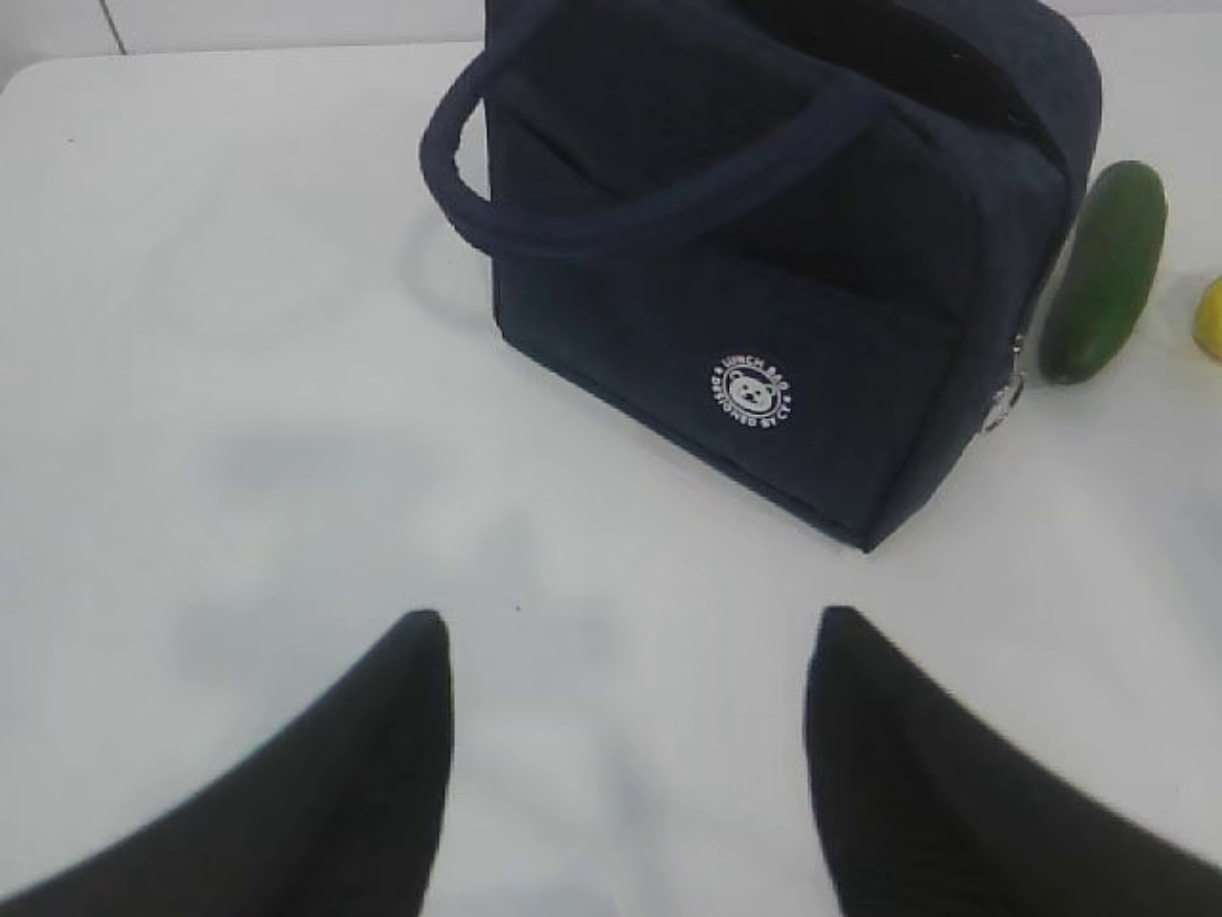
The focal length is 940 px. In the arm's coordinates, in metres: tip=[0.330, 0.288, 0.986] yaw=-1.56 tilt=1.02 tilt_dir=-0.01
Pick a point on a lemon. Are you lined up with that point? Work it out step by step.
Lemon: pixel (1207, 333)
Where the gripper would land if lowered vertically: below the image
Error right in the image ≈ 0.286 m
Error up in the image ≈ 0.261 m
Image right, in the arm's axes = (cos(yaw), sin(yaw)) = (cos(-1.56), sin(-1.56)) = (0.011, -1.000)
Image up, in the arm's axes = (-sin(yaw), cos(yaw)) = (1.000, 0.011)
Move = error right × image right + error up × image up = 0.286 × (0.011, -1.000) + 0.261 × (1.000, 0.011) = (0.264, -0.283) m
Goal = tip + move = (0.330, 0.288) + (0.264, -0.283) = (0.594, 0.005) m
Distance to move = √(0.264² + (-0.283)²) = 0.387 m
Lined up (within 0.02 m)? 0.387 ≥ 0.02, so no
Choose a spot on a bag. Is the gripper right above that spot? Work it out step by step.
Bag: pixel (774, 220)
Where the gripper would land if lowered vertically: below the image
Error right in the image ≈ 0.053 m
Error up in the image ≈ 0.190 m
Image right, in the arm's axes = (cos(yaw), sin(yaw)) = (cos(-1.56), sin(-1.56)) = (0.011, -1.000)
Image up, in the arm's axes = (-sin(yaw), cos(yaw)) = (1.000, 0.011)
Move = error right × image right + error up × image up = 0.053 × (0.011, -1.000) + 0.190 × (1.000, 0.011) = (0.191, -0.051) m
Goal = tip + move = (0.330, 0.288) + (0.191, -0.051) = (0.521, 0.237) m
Distance to move = √(0.191² + (-0.051)²) = 0.198 m
Lined up (within 0.02 m)? 0.198 ≥ 0.02, so no
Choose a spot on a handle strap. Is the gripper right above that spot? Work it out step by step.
Handle strap: pixel (659, 220)
Where the gripper would land if lowered vertically: below the image
Error right in the image ≈ 0.013 m
Error up in the image ≈ 0.157 m
Image right, in the arm's axes = (cos(yaw), sin(yaw)) = (cos(-1.56), sin(-1.56)) = (0.011, -1.000)
Image up, in the arm's axes = (-sin(yaw), cos(yaw)) = (1.000, 0.011)
Move = error right × image right + error up × image up = 0.013 × (0.011, -1.000) + 0.157 × (1.000, 0.011) = (0.157, -0.011) m
Goal = tip + move = (0.330, 0.288) + (0.157, -0.011) = (0.487, 0.277) m
Distance to move = √(0.157² + (-0.011)²) = 0.157 m
Lined up (within 0.02 m)? 0.157 ≥ 0.02, so no
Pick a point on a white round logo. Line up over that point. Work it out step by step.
White round logo: pixel (749, 386)
Where the gripper would land if lowered vertically: below the image
Error right in the image ≈ 0.056 m
Error up in the image ≈ 0.182 m
Image right, in the arm's axes = (cos(yaw), sin(yaw)) = (cos(-1.56), sin(-1.56)) = (0.011, -1.000)
Image up, in the arm's axes = (-sin(yaw), cos(yaw)) = (1.000, 0.011)
Move = error right × image right + error up × image up = 0.056 × (0.011, -1.000) + 0.182 × (1.000, 0.011) = (0.183, -0.054) m
Goal = tip + move = (0.330, 0.288) + (0.183, -0.054) = (0.513, 0.234) m
Distance to move = √(0.183² + (-0.054)²) = 0.191 m
Already lined up (within 0.02 m)? 0.191 ≥ 0.02, so no
